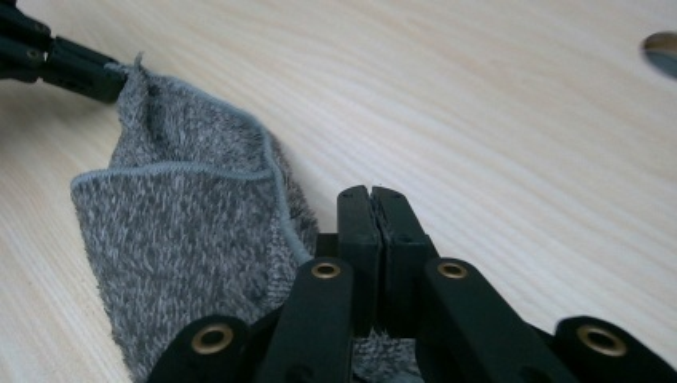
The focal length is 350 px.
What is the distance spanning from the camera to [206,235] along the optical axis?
189mm

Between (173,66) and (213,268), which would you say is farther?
(173,66)

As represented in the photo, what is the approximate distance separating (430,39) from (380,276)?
22.7 cm

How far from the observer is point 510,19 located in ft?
0.87

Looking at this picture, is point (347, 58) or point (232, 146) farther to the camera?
point (347, 58)

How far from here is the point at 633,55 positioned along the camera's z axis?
24.4cm

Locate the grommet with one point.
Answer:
(661, 51)

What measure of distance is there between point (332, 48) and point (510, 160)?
147 millimetres

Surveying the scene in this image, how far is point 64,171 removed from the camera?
21.9 centimetres

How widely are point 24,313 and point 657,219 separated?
342 mm

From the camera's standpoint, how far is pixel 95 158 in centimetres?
22.2

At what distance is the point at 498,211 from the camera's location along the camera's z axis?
195 mm

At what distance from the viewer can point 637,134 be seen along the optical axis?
8.41 inches

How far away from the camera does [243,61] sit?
0.841ft

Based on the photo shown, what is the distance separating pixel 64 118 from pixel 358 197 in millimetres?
237

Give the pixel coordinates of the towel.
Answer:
(184, 246)

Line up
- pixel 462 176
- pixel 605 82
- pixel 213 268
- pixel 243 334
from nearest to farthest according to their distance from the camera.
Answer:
pixel 243 334 → pixel 213 268 → pixel 462 176 → pixel 605 82

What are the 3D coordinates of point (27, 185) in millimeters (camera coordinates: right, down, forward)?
(-194, -3, 216)

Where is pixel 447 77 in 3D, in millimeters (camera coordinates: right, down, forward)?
(77, -79, 241)
